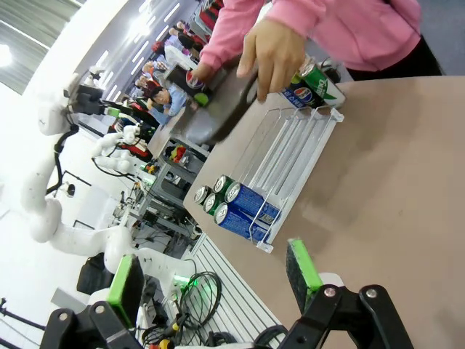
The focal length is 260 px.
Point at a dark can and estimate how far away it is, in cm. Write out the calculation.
Location: (223, 182)
Opposite edges: (217, 192), (228, 177)
Span in the image = √((228 − 217)² + (192 − 177)²) = 19 px
True span ≈ 4.3 cm
Depth = focal length × true span / span in the image = 260 × 4.3 / 19 = 58.8 cm
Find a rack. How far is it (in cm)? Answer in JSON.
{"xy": [281, 154], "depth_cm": 74.1}
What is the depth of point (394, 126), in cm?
46.2
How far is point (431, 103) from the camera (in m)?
0.400
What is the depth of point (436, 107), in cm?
38.8
